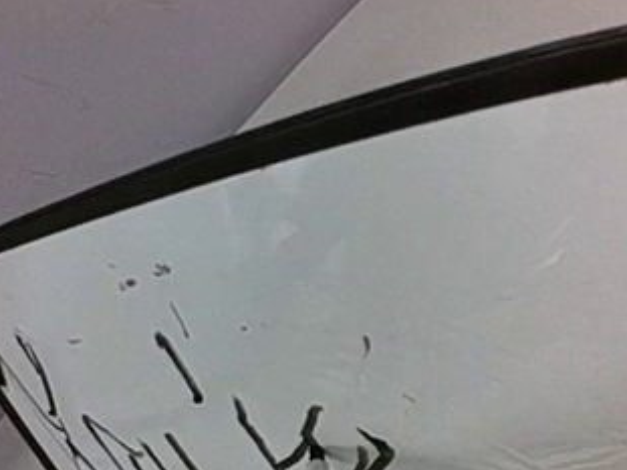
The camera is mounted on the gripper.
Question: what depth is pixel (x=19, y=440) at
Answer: 513 millimeters

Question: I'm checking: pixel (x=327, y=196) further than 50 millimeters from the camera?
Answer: Yes

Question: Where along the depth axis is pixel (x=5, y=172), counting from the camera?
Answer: 532 millimeters

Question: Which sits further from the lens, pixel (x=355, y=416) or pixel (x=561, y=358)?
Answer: Pixel (x=355, y=416)

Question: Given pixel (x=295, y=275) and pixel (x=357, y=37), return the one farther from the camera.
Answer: Pixel (x=357, y=37)

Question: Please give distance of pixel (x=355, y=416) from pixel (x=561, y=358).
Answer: 45 millimeters

